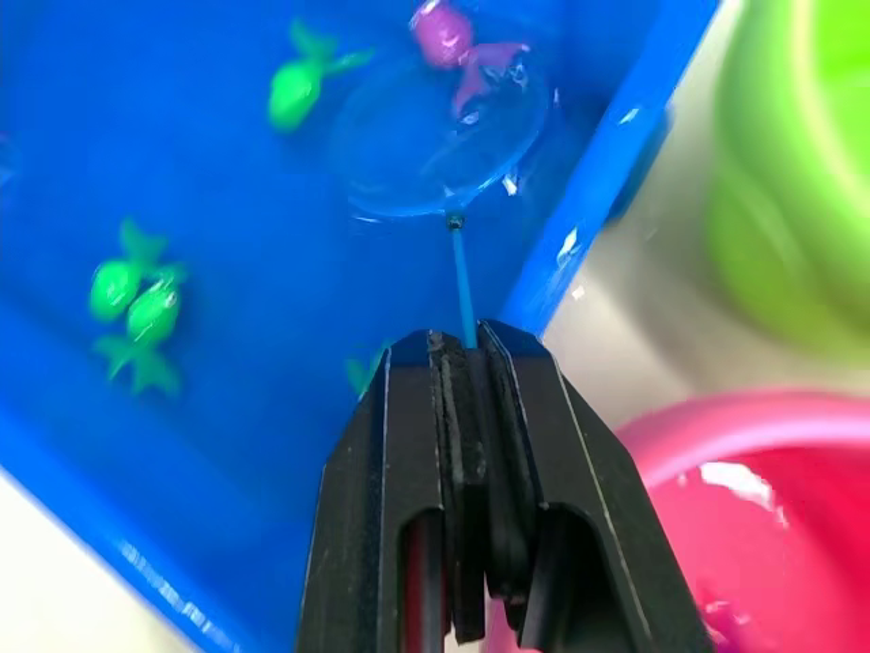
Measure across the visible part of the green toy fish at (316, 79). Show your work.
True size ≈ 3.3 cm
Opposite edges: (298, 125), (333, 38)
Apparent size = √((333 - 298)² + (125 - 38)²) = 94 px
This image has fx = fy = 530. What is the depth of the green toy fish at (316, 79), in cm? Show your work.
Depth = focal length · true size / apparent size = 530 · 3.3 / 94 = 18.6 cm
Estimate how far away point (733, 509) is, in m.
0.153
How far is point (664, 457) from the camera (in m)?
0.095
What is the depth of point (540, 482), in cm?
5.7
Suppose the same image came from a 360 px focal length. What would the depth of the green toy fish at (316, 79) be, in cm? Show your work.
Depth = focal length · true size / apparent size = 360 · 3.3 / 94 = 12.6 cm
